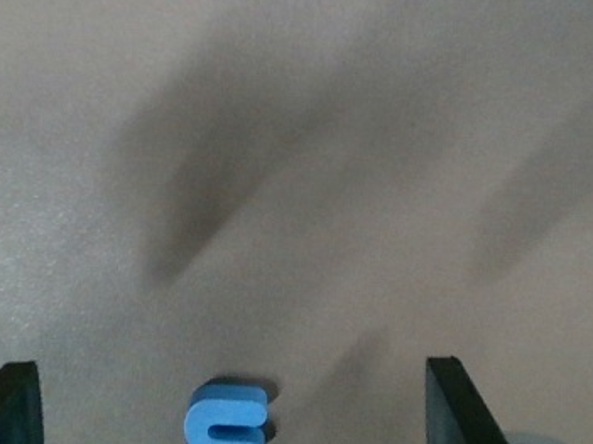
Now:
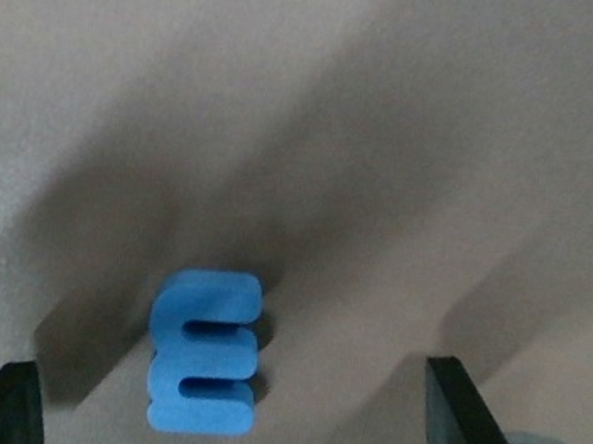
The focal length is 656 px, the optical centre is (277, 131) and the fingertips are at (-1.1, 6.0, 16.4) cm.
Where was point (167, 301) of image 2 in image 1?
[197, 410]
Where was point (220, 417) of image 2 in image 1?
out of view
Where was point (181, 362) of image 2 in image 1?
out of view
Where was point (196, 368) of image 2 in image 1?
out of view
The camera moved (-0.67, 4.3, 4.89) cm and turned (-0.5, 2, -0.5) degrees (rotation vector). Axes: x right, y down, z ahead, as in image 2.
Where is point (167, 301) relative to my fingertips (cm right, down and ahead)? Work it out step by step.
Match in image 1: (197, 410)
Lens distortion: small
Without the rotation = (197, 410) rotated by (0.5, -2, 0.5) degrees = (172, 404)
Disparity in y = 404 - 301 = 103 px
Pixels from centre = 404 - 131 = 273 px
Depth = (focal length × move down - pixels from centre × move ahead) / disparity = (656 × 4.3 - 273 × 4.89) / 103 = (2820.8 - 1334.97) / 103 = 1485.83 / 103 = 14.4 cm
Right of the camera = (x - centre x) × depth / focal length = (167 - 277) × 14.4 / 656 = -2.4 cm
Down from the camera = (y - centre y) × depth / focal length = (301 - 131) × 14.4 / 656 = 3.7 cm
Offset = (right, down, depth) - fingertips = (-2.4, 3.7, 14.4) - (-1.1, 6.0, 16.4) = (-1.3, -2.3, -2.0) cm
Between the fingers? no
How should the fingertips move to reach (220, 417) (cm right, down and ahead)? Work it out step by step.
Match in image 1: out of view, so can't triangulate
Depth by eye ≈ 14.7 cm
Right of the camera = (x - centre x) × depth / focal length = (220 - 277) × 14.7 / 656 = -1.3 cm
Down from the camera = (y - centre y) × depth / focal length = (417 - 131) × 14.7 / 656 = 6.4 cm
Offset = (right, down, depth) - fingertips = (-1.3, 6.4, 14.7) - (-1.1, 6.0, 16.4) = (-0.2, 0.4, -1.7) cm
Between the fingers? yes
